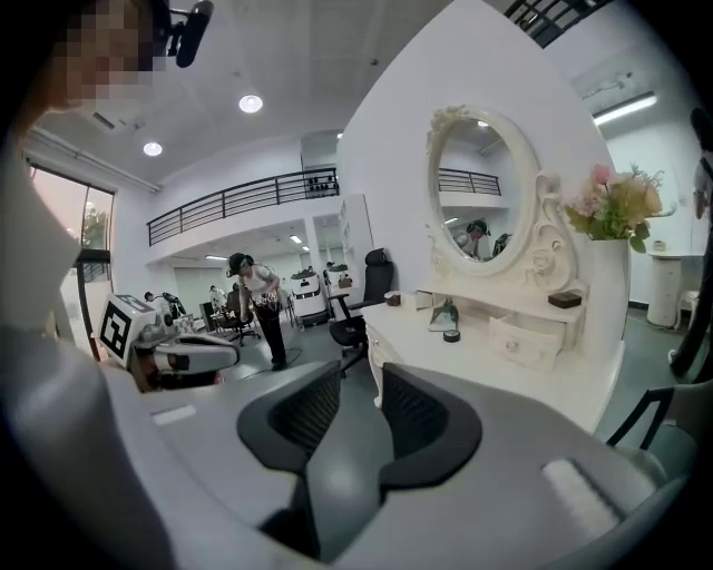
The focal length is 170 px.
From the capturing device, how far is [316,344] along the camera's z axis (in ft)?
7.735

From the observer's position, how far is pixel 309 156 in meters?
3.770

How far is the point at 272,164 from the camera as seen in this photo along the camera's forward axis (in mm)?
3504

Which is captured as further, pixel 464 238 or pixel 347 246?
pixel 347 246

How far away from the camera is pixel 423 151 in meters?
0.718

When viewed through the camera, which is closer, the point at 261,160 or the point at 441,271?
the point at 441,271

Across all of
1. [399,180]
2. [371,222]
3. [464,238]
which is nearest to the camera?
[464,238]

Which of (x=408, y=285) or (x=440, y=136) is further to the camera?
(x=408, y=285)

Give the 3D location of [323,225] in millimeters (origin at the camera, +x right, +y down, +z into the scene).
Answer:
(-880, -1326, 3976)

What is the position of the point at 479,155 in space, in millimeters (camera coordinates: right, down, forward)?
(450, -464, 461)

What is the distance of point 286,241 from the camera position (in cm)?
454.5

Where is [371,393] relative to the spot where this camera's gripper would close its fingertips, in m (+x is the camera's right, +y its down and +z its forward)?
(0.111, 0.924, 1.159)

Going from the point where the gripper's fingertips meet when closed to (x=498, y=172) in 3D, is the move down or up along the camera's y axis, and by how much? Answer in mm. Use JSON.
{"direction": "up", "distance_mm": 424}

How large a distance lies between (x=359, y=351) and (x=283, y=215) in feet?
10.840

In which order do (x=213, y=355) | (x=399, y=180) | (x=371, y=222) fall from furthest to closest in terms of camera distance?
(x=371, y=222)
(x=399, y=180)
(x=213, y=355)

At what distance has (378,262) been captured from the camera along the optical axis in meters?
1.590

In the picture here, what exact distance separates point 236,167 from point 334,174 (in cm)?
265.8

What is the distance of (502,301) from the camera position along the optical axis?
39.3cm

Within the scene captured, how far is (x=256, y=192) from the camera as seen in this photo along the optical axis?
3434mm

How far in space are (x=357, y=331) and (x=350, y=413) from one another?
67.7 centimetres

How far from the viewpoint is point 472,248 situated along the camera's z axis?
2.085 ft

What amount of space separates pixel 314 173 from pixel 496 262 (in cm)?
435.7

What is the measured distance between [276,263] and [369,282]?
12.472 feet

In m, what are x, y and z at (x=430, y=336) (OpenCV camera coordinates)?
(0.221, 0.179, 0.482)

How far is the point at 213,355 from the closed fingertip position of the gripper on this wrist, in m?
0.175

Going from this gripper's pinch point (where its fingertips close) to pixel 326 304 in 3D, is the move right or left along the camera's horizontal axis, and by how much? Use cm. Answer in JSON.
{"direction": "left", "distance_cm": 62.7}

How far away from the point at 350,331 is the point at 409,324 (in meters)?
0.927
